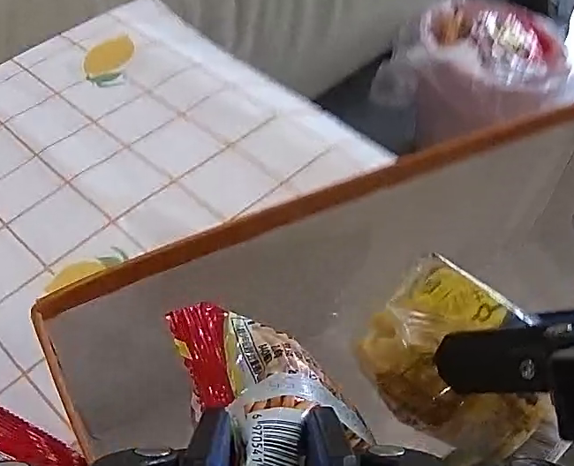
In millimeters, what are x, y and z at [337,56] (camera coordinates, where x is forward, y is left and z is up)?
(850, -68, 236)

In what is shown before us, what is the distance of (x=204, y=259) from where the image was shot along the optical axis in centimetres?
23.2

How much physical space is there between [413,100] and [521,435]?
75.9 cm

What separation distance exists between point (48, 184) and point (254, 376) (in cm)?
28.7

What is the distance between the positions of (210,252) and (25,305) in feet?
0.523

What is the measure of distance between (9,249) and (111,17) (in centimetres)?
26.5

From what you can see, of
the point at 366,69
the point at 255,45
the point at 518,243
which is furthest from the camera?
the point at 366,69

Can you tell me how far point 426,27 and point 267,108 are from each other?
504mm

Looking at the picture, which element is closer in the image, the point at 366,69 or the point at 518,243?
the point at 518,243

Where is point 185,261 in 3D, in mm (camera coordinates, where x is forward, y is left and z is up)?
(228, 36, -10)

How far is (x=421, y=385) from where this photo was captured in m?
0.195

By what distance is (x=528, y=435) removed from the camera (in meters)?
0.182

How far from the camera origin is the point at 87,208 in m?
0.385

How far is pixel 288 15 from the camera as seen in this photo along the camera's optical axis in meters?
0.753

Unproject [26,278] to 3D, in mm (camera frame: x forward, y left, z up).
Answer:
(347, 146, -25)

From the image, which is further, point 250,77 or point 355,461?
point 250,77

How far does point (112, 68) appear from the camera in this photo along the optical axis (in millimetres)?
485

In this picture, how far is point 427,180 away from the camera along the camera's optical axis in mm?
276

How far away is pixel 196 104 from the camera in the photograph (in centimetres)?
45.8

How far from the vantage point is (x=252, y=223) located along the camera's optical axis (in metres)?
0.233

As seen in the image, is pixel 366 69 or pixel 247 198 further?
pixel 366 69

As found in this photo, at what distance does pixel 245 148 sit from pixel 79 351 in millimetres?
229

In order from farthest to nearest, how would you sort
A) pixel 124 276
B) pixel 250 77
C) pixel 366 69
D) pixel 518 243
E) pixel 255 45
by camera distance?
pixel 366 69
pixel 255 45
pixel 250 77
pixel 518 243
pixel 124 276
